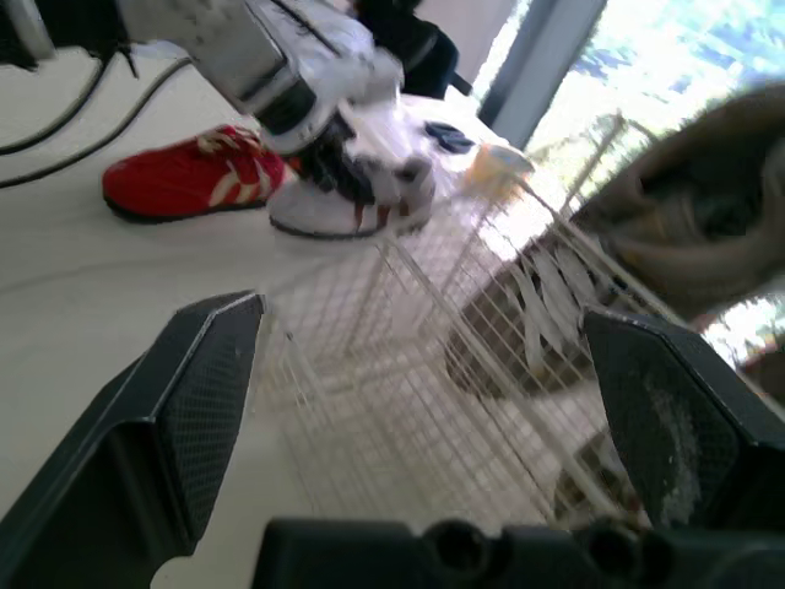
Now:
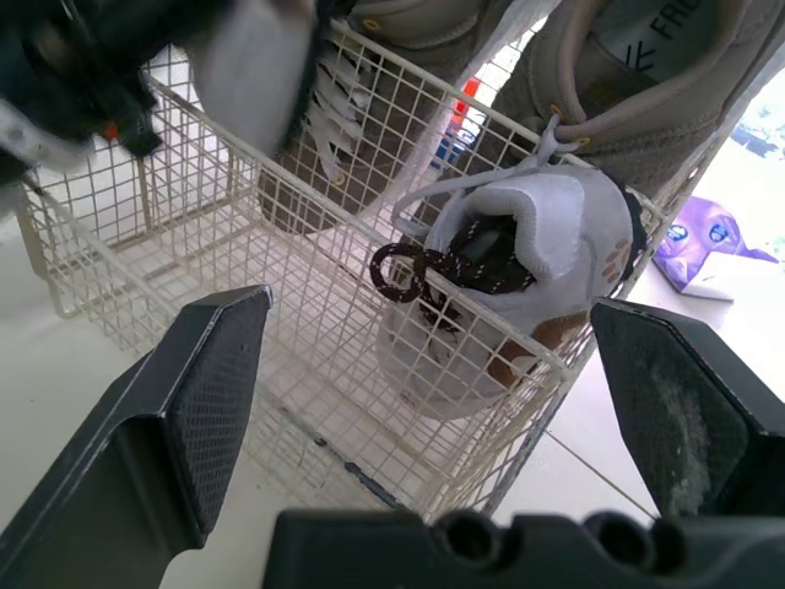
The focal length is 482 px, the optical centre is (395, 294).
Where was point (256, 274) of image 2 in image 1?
[417, 412]
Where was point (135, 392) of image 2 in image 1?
on the gripper
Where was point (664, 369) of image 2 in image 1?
on the gripper
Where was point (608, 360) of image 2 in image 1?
on the gripper
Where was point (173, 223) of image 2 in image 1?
[357, 341]
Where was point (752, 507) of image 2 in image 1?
on the gripper
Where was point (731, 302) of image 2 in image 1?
out of view
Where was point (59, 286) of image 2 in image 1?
[254, 382]
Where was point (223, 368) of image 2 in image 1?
on the gripper
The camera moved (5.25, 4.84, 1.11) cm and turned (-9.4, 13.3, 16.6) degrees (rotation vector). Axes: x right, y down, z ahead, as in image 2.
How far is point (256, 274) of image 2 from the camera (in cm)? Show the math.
Match in image 1: (417, 412)
Lens distortion: small
With the camera's turn undone = (417, 412) rotated by (9.4, -13.3, -16.6) degrees = (328, 337)
Disparity in x = 328 - 256 = 72 px
Pixels from centre = 328 - 395 = -67 px
Depth = (focal length * move right - pixels from centre * move ahead) / disparity = (482 * 5.25 - (-67) * 1.11) / 72 = (2530.5 - (-74.37)) / 72 = 2604.87 / 72 = 36.2 cm
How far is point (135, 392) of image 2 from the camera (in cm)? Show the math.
Match in image 1: it moves with the camera, so can't triangulate
Estimated depth ≈ 6.2 cm
